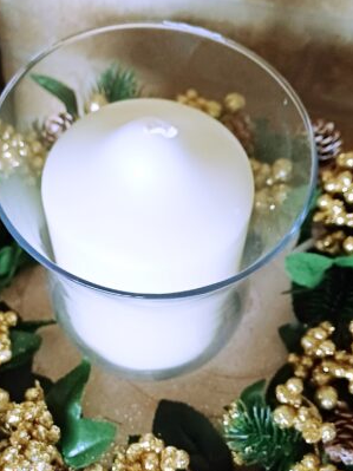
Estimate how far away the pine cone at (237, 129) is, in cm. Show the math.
Endpoints: (220, 115), (252, 154)
Real span ≈ 3.3 cm
Span in the image = √((252 − 220)² + (154 − 115)²) = 50 px
Focal length ≈ 760 px
Depth = focal length × real span / span in the image = 760 × 3.3 / 50 = 50.2 cm
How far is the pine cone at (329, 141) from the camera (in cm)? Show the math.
Endpoints: (320, 119), (327, 163)
Real span ≈ 2.9 cm
Span in the image = √((327 − 320)² + (163 − 119)²) = 45 px
Depth = focal length × real span / span in the image = 760 × 2.9 / 45 = 49.0 cm
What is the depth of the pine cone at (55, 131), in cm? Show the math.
Endpoints: (72, 115), (44, 143)
Real span ≈ 2.7 cm
Span in the image = √((72 − 44)² + (143 − 115)²) = 40 px
Depth = focal length × real span / span in the image = 760 × 2.7 / 40 = 51.3 cm
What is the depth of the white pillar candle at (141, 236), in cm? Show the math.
Endpoints: (146, 98), (146, 372)
Real span ≈ 13.8 cm
Span in the image = 372 − 98 = 274 px
Depth = focal length × real span / span in the image = 760 × 13.8 / 274 = 38.3 cm
